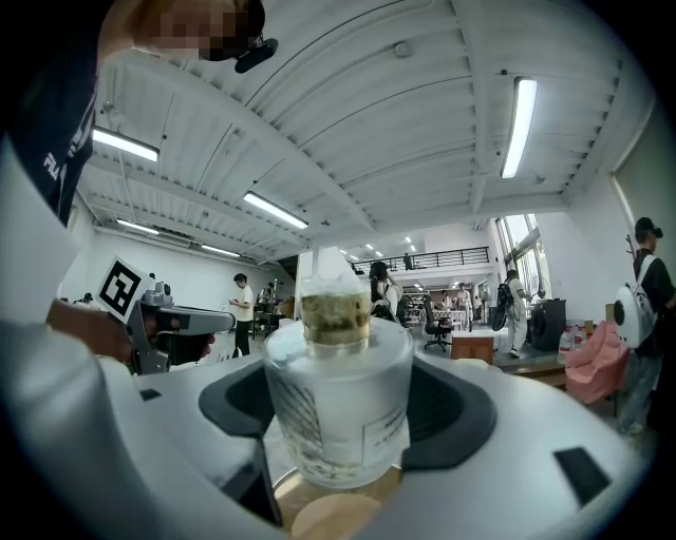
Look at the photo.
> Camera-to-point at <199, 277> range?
4.34 m
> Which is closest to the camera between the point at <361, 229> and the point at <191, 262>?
the point at <361, 229>
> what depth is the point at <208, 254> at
4.51 m
